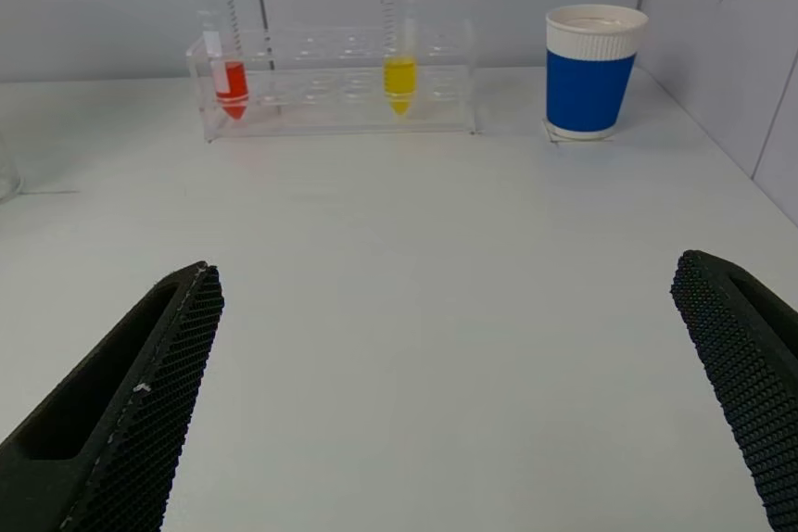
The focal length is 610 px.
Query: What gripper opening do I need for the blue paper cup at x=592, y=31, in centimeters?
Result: It measures about 6.2 cm.
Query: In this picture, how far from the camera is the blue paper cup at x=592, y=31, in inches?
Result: Around 17.3 in.
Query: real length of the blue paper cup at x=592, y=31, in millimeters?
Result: Probably 108 mm.
